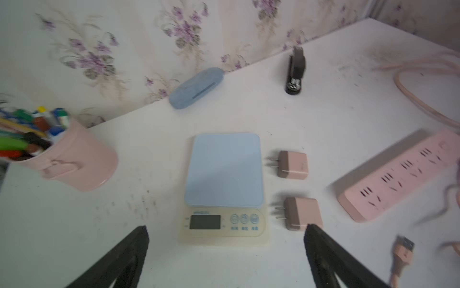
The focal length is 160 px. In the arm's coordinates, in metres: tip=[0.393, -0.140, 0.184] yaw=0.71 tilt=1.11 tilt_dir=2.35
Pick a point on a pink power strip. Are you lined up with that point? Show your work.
Pink power strip: pixel (388, 185)
Going straight down, the gripper lands at: (242, 254)
Error right in the image ≈ 0.222 m
Error up in the image ≈ 0.077 m
Image right, in the arm's axes = (cos(yaw), sin(yaw)) = (cos(0.71), sin(0.71)) = (0.758, 0.652)
Image up, in the arm's axes = (-sin(yaw), cos(yaw)) = (-0.652, 0.758)
Move = error right × image right + error up × image up = 0.222 × (0.758, 0.652) + 0.077 × (-0.652, 0.758) = (0.118, 0.203) m
New position = tip + move = (0.393, -0.140) + (0.118, 0.203) = (0.511, 0.063) m
Distance to move = √(0.118² + 0.203²) = 0.235 m
Lined up (within 0.02 m)? 0.235 ≥ 0.02, so no
